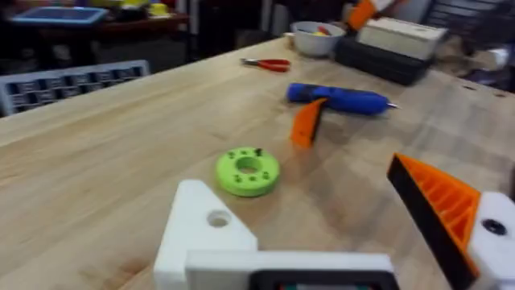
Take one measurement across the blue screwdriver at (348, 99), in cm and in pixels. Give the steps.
Physical size: about 23.7 cm
Edges: (287, 91), (398, 107)
Apparent size = sqrt((398 - 287)^2 + (107 - 91)^2) = 112 px
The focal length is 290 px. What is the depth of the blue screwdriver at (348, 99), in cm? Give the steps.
Distance = focal length * physical size / apparent size = 290 * 23.7 / 112 = 61.4 cm
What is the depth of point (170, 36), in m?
3.74
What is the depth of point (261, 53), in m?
0.86
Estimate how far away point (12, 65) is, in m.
2.67
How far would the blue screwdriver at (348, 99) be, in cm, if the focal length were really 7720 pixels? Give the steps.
Distance = focal length * physical size / apparent size = 7720 * 23.7 / 112 = 1633.6 cm
